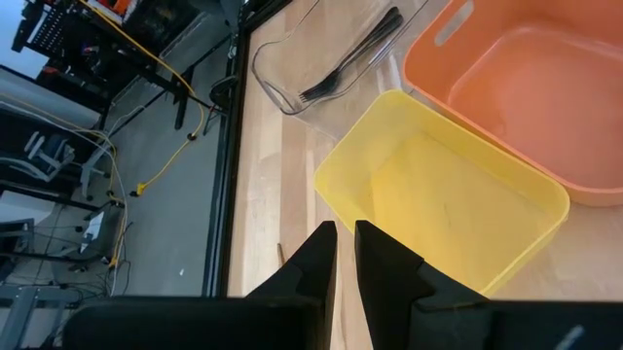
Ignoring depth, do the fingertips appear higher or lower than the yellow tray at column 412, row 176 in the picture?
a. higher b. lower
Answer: b
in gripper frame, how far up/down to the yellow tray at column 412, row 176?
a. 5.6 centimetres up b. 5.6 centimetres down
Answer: b
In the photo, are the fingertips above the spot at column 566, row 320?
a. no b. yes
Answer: b
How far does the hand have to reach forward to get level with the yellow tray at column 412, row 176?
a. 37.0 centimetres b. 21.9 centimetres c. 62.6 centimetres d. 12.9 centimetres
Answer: b
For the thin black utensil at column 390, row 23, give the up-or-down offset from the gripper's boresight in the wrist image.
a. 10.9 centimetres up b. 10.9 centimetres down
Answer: a
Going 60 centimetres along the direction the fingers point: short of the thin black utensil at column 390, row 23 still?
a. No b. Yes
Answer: a
